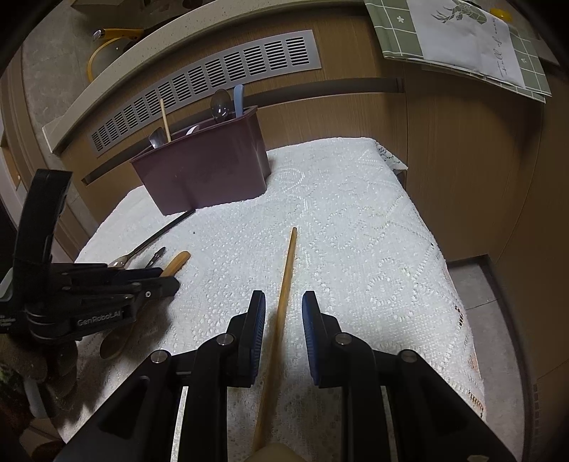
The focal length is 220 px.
what's the real distance the surface at (x=215, y=119) to the surface at (x=386, y=281) My estimate is 289 mm.
Report the depth difference of the surface at (x=352, y=90) with respect to the surface at (x=120, y=273). The gap is 149 mm.
How far is the surface at (x=215, y=119) from me, looking through this camera? 264 mm from the camera.
What's the camera's distance to the surface at (x=242, y=404)? About 105 mm from the camera.
The surface at (x=386, y=281) or the surface at (x=166, y=211): which one is nearer the camera? It looks like the surface at (x=386, y=281) is nearer.
Depth to the surface at (x=319, y=409), please. That's 94 mm.
